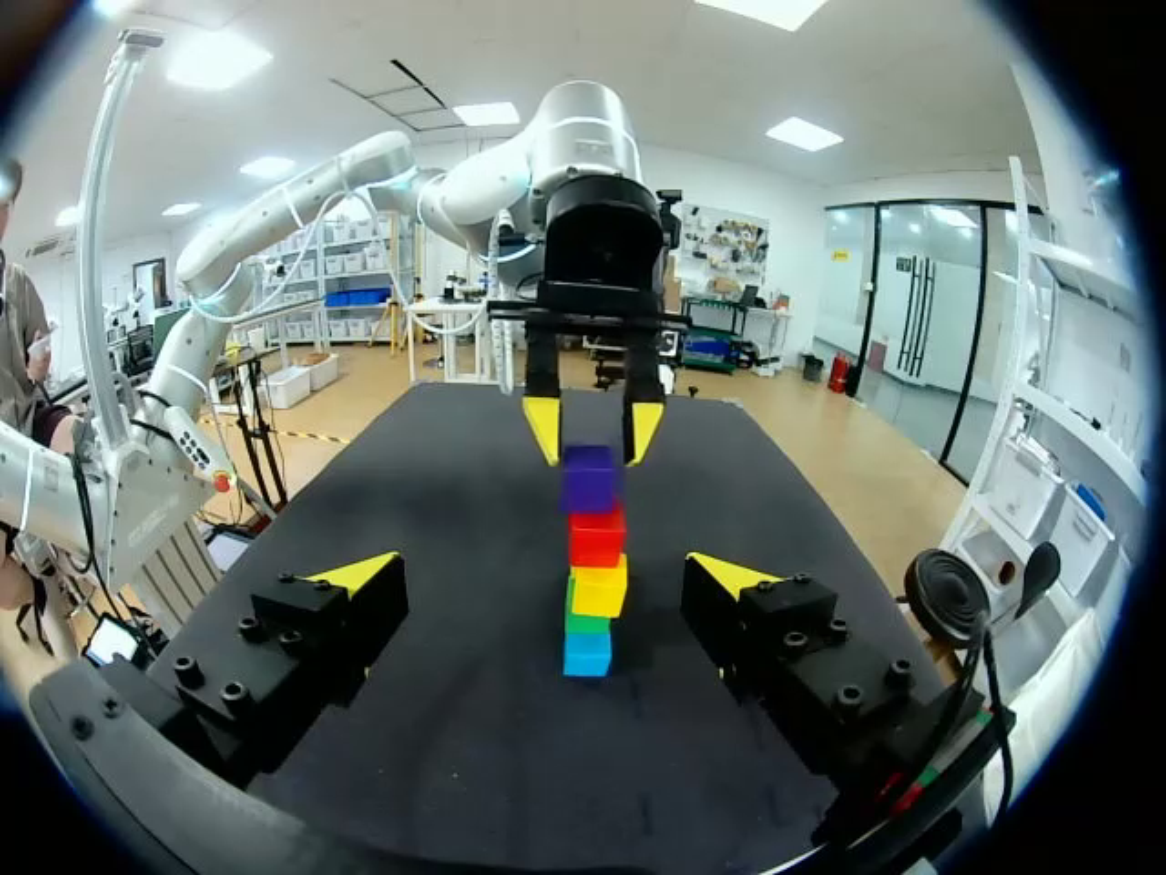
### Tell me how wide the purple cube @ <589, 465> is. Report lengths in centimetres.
2.9 cm.

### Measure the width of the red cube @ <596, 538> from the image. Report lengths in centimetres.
3.2 cm.

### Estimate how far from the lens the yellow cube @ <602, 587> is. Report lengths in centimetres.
20.8 cm.

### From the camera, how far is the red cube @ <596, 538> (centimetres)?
20.9 cm.

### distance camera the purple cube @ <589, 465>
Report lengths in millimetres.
210 mm.

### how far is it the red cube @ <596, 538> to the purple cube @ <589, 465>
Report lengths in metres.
0.042 m.

